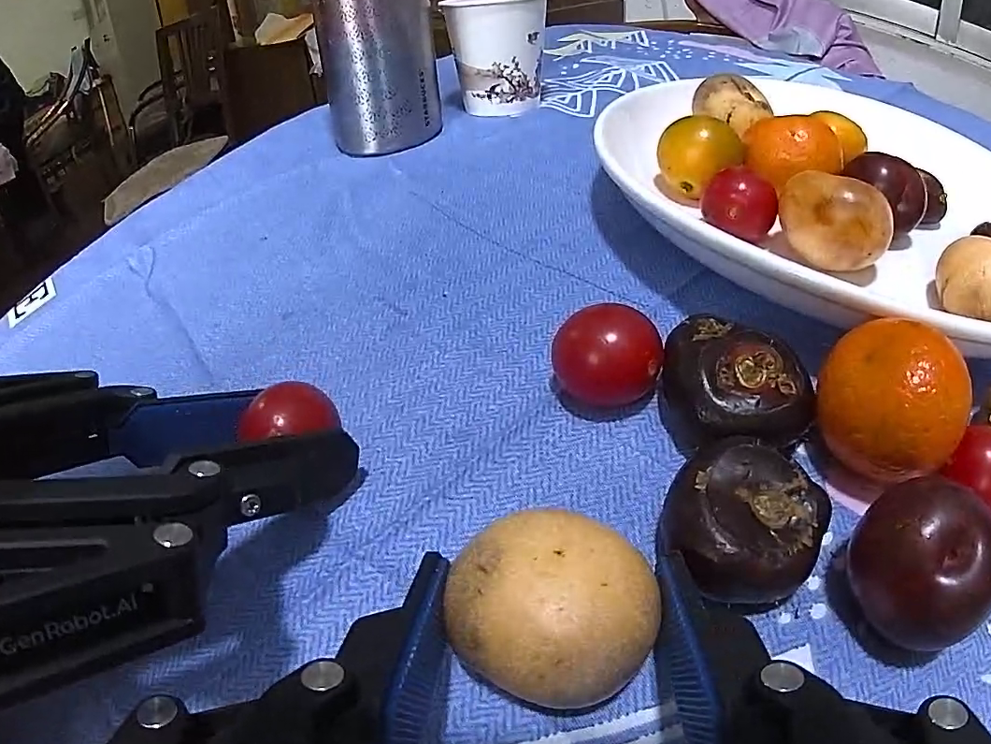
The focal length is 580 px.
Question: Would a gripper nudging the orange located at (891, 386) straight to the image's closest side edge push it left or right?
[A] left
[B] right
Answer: [B]

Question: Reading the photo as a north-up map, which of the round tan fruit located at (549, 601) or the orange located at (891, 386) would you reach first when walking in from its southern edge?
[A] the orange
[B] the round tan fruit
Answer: [B]

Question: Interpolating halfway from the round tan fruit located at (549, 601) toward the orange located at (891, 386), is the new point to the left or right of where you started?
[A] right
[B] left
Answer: [A]

